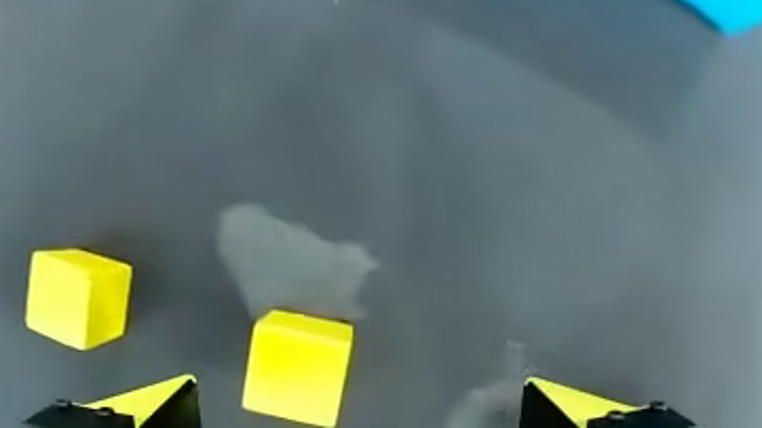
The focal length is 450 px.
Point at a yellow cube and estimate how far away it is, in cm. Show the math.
Pixel: (298, 351)
Endpoints: (250, 358), (345, 376)
Size in the image = sqrt((345 - 250)**2 + (376 - 358)**2) = 97 px
Physical size ~ 3.0 cm
Depth = focal length * physical size / size in the image = 450 * 3.0 / 97 = 13.9 cm
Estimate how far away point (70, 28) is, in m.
0.166
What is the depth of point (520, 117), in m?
0.163
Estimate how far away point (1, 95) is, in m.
0.165
